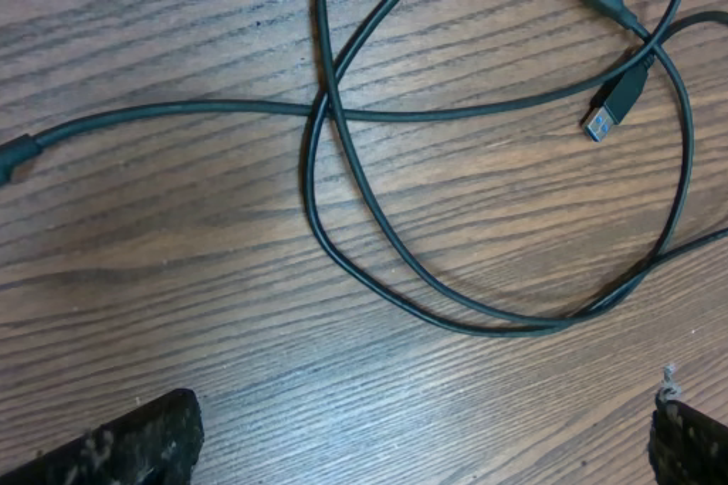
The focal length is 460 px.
Relative to my fingertips, how far to the side is the thin black plug at (3, 156) (cm)? -> 14.0 centimeters left
find the forward offset of the thin black plug at (3, 156) from the fingertips along the approach axis
(Unit: cm) -> roughly 7.8 centimeters
What's the vertical misalignment between the gripper heading and the thin black plug at (3, 156), seen in the wrist cam (cm)? -> 3.6 centimeters up
